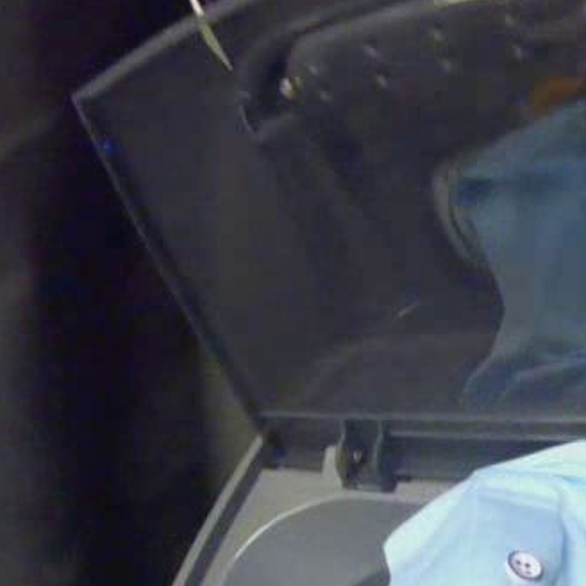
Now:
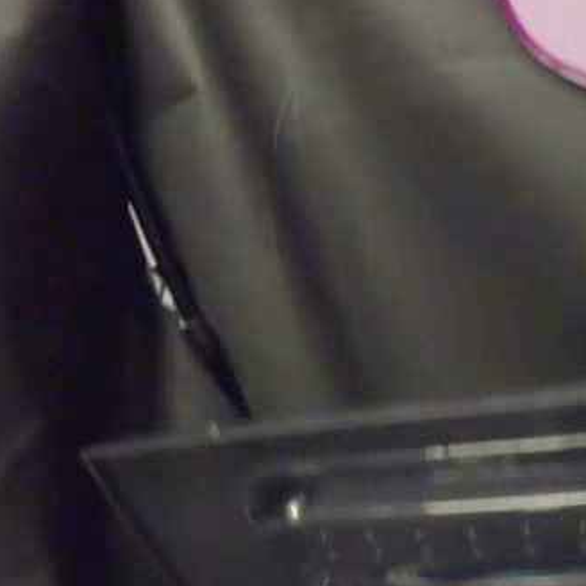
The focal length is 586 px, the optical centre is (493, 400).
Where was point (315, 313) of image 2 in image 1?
hidden
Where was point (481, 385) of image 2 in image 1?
hidden
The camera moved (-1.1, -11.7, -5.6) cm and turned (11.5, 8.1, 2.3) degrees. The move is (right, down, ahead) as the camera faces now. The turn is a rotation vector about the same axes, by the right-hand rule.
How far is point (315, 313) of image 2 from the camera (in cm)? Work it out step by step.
Same point in image 1: hidden, so can't triangulate
Estimated depth ~ 39.2 cm
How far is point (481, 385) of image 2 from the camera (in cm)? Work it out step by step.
Same point in image 1: hidden, so can't triangulate
Estimated depth ~ 43.6 cm
